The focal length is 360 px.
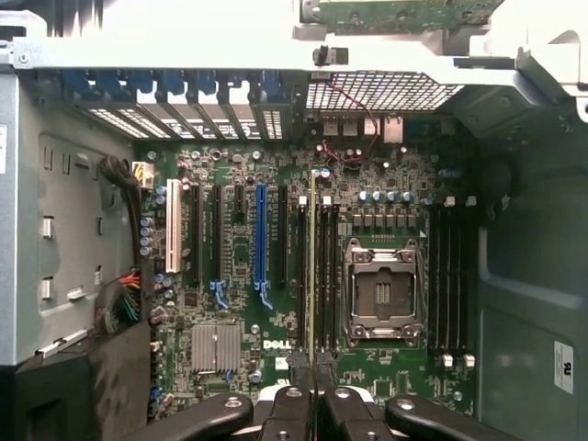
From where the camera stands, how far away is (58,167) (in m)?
0.24

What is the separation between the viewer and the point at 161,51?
0.20m

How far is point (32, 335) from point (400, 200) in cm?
30.4

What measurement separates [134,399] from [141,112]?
8.88 inches

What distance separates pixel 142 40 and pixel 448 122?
258 millimetres

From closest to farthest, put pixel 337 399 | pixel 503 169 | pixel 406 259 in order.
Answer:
1. pixel 337 399
2. pixel 503 169
3. pixel 406 259

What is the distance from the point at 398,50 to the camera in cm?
19.7

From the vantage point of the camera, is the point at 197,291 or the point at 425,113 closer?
the point at 425,113

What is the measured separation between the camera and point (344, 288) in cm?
34.5

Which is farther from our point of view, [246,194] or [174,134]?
[246,194]

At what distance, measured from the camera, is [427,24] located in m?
0.32

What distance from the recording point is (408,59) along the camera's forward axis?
0.20 metres

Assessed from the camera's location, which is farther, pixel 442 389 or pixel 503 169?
pixel 442 389

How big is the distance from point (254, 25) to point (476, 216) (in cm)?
29.0

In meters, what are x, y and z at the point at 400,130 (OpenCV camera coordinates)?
(0.094, -0.083, 0.319)

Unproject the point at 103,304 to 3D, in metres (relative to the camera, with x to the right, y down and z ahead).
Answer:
(-0.146, 0.061, 0.277)

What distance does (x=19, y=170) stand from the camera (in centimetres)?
20.2

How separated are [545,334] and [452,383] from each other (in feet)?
0.40

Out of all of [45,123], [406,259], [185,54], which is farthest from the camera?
[406,259]

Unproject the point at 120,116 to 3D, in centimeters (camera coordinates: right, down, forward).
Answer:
(-12.9, -8.1, 26.8)

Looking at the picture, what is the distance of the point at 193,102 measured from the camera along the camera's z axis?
9.46 inches

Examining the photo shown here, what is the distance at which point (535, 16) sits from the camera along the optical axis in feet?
1.21

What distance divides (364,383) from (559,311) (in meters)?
0.18
